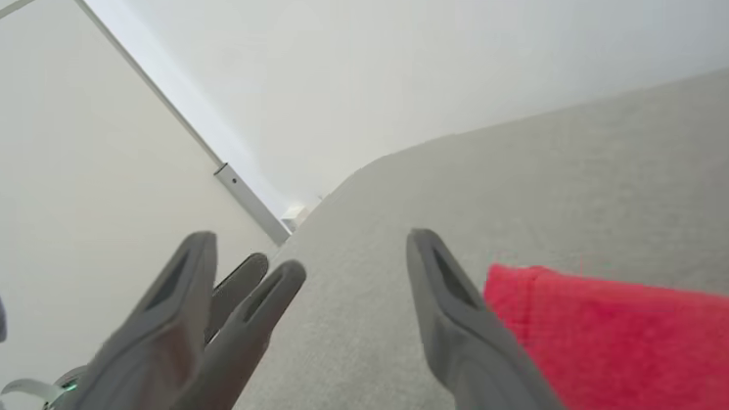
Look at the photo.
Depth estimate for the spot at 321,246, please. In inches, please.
It's about 16.2 in away.
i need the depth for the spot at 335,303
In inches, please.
Roughly 13.1 in from the viewpoint.
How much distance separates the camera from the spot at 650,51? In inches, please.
Roughly 18.3 in from the viewpoint.
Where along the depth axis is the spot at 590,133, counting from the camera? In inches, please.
About 12.2 in.
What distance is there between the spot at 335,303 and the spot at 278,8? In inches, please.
21.0 in or so.
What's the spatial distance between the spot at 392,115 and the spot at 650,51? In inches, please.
It's about 13.8 in.
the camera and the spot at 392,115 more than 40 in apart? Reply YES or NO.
NO
